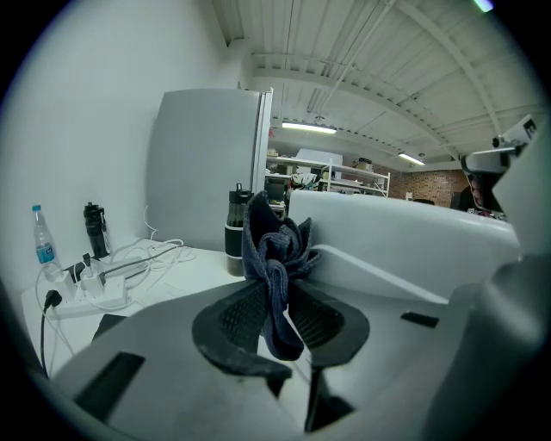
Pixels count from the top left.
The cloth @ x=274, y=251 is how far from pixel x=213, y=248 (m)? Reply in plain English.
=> It's about 0.562 m.
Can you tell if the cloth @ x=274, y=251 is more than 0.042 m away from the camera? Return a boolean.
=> True
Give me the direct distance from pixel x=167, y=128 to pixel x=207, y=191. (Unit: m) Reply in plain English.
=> roughly 0.366 m
